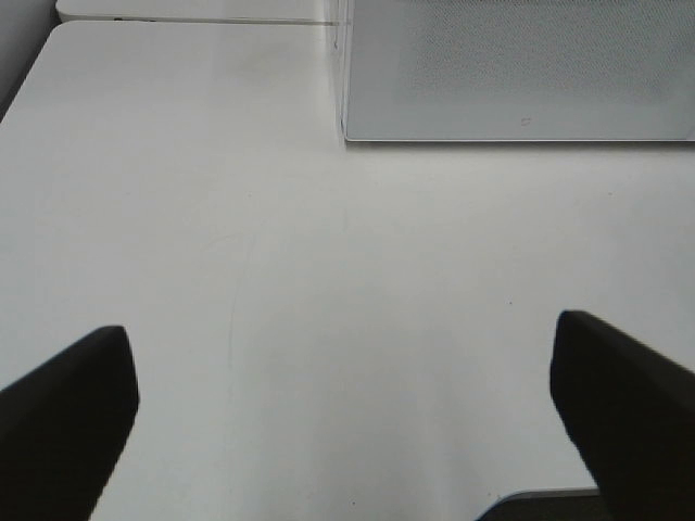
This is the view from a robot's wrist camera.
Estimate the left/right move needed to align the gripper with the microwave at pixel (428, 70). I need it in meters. 0.079 m right
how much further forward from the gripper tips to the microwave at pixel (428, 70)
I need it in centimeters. around 39.3 cm
